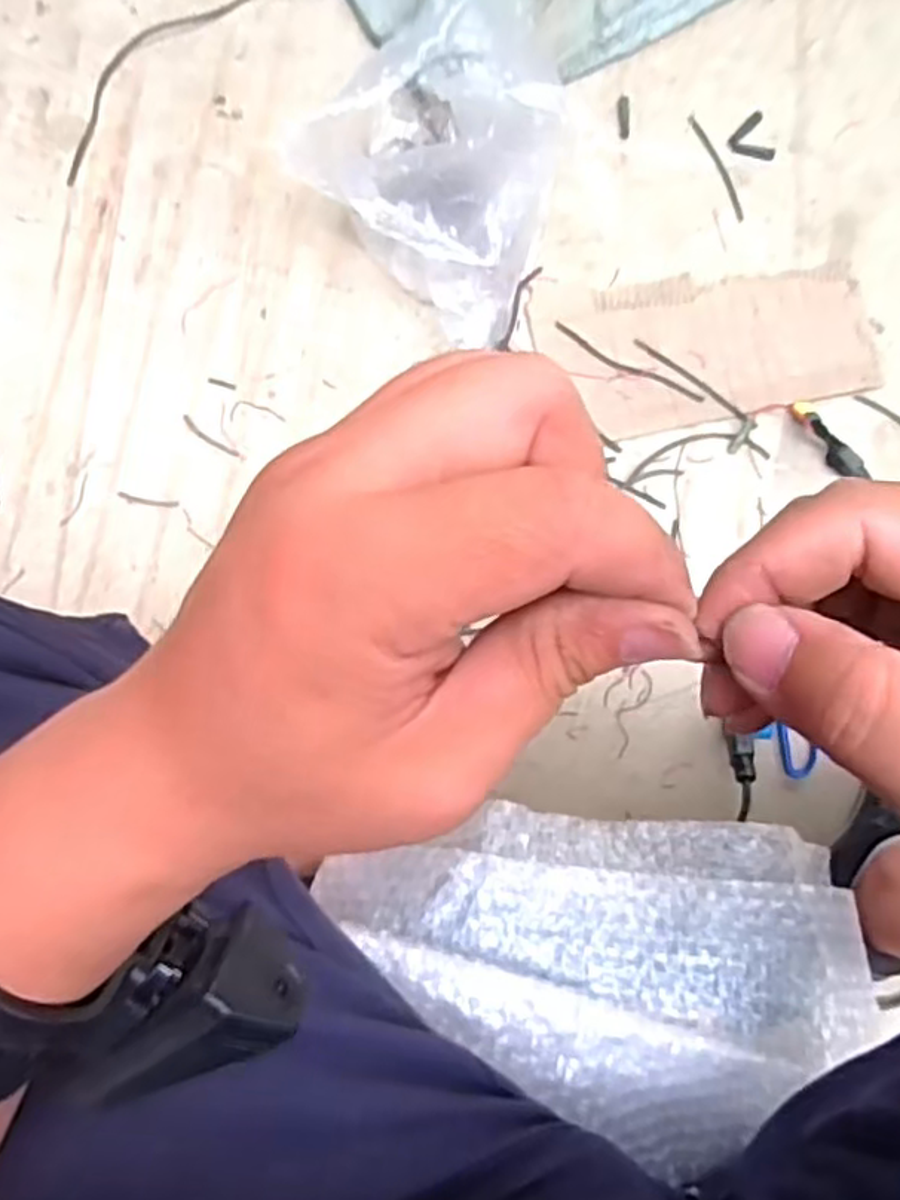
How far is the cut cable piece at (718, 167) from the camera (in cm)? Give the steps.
Edge pixels: (692, 115), (744, 219)
Actual size ≈ 10.8 cm
Size in pixels = √((744 - 692)² + (219 - 115)²) = 116 px
Focal length ≈ 900 px
Distance = focal length × actual size / size in pixels = 900 × 10.8 / 116 = 83.8 cm
